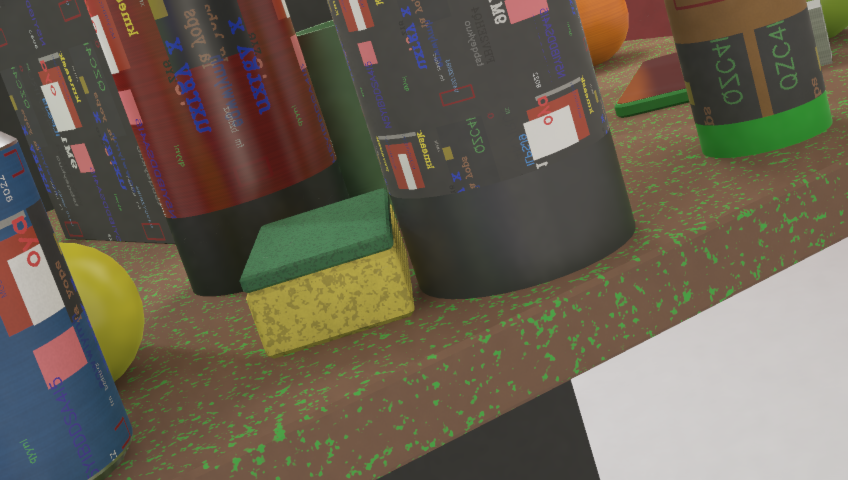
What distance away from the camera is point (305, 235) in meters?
0.45

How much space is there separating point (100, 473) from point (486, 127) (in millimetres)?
169

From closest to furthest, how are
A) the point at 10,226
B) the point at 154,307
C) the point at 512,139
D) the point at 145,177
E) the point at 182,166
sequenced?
1. the point at 10,226
2. the point at 512,139
3. the point at 182,166
4. the point at 154,307
5. the point at 145,177

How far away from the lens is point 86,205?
2.608 ft

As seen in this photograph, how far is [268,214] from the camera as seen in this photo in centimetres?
52.8

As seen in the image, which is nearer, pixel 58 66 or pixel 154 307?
pixel 154 307

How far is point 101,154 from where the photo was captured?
29.02 inches

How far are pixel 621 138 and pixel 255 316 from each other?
0.26 metres

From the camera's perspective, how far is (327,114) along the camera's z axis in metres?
0.58

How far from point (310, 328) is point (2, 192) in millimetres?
125

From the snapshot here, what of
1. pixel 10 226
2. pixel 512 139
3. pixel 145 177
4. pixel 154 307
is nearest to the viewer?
pixel 10 226

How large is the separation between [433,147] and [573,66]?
5.8 centimetres

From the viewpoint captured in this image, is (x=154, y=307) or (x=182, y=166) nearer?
(x=182, y=166)

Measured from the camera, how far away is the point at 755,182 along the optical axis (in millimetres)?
454

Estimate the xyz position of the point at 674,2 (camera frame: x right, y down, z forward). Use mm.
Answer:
(107, -101, 493)

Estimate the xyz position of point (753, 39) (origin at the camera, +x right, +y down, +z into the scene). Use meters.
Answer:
(0.136, -0.083, 0.479)

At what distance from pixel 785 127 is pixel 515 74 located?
152mm

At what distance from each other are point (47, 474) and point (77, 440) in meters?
0.01

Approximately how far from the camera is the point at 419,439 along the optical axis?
1.232 feet

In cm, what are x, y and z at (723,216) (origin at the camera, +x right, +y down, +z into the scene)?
(11.0, -0.9, 42.4)

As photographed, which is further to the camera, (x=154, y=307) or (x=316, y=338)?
(x=154, y=307)

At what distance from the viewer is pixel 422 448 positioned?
0.38 meters

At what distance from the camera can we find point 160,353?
479 mm
